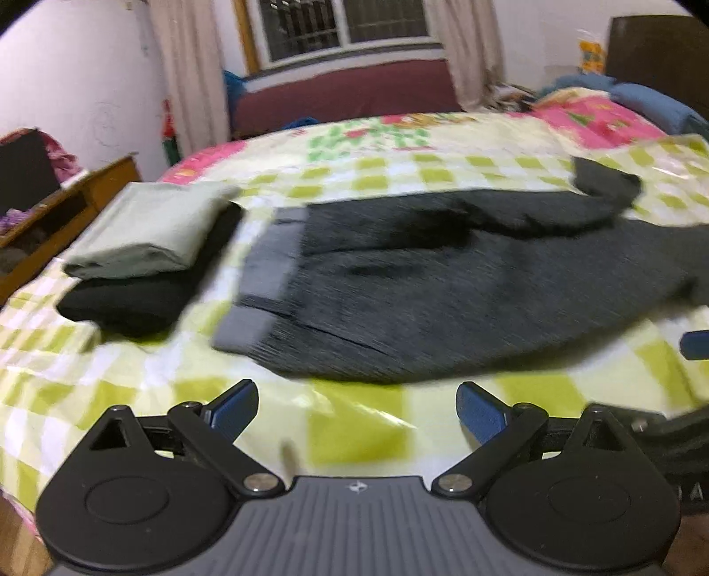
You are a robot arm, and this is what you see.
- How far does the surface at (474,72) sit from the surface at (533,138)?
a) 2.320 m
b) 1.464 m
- b
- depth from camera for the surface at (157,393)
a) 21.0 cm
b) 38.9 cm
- a
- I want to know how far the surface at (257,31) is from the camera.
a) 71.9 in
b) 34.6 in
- a
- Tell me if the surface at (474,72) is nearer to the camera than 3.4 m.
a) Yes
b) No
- a
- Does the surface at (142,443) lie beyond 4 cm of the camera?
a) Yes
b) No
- a
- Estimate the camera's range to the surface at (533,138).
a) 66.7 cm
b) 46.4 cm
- a
